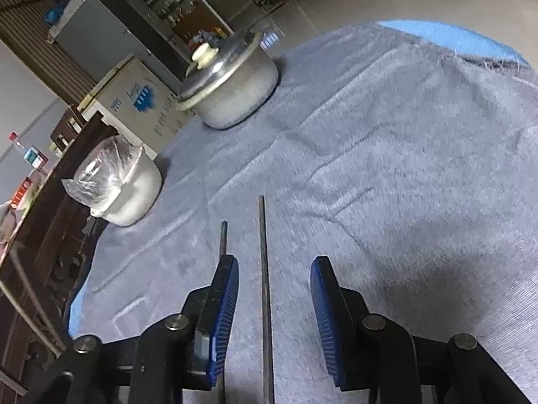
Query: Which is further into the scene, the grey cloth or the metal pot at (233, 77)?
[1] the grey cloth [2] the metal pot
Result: 2
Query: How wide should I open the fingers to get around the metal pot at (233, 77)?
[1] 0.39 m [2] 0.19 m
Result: 2
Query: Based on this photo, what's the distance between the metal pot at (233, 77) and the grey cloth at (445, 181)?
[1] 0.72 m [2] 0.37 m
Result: 2
